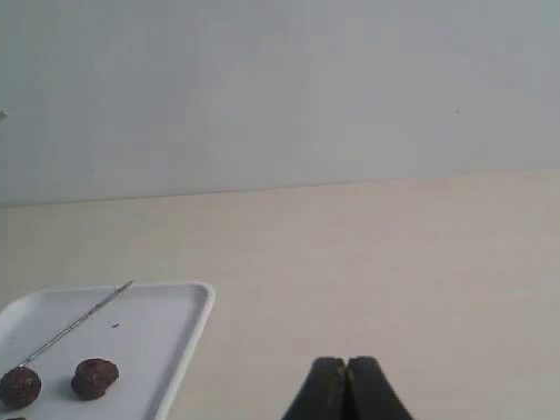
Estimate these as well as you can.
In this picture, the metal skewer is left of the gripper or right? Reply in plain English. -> In the photo, the metal skewer is found to the left of the gripper.
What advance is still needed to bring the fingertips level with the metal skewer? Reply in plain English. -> Along the gripper's pointing direction, the metal skewer lies ahead of the fingertips by 32.9 cm.
